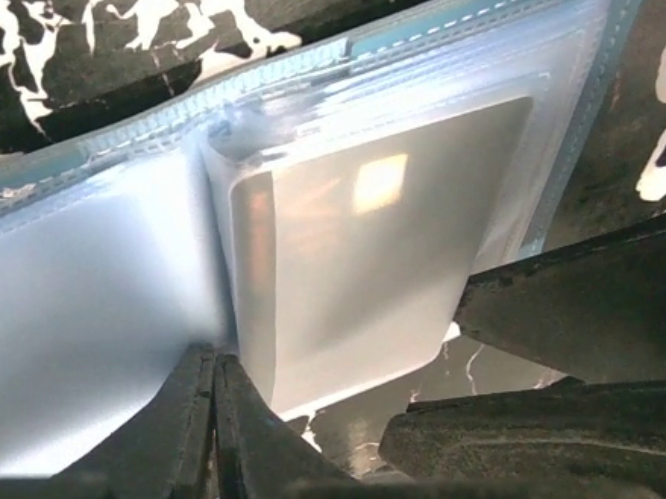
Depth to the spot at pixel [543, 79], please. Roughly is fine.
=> 13cm
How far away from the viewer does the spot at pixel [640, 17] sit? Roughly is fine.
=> 14cm
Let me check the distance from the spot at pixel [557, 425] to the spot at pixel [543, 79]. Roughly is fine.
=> 6cm
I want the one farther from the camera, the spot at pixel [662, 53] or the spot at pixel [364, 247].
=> The spot at pixel [662, 53]
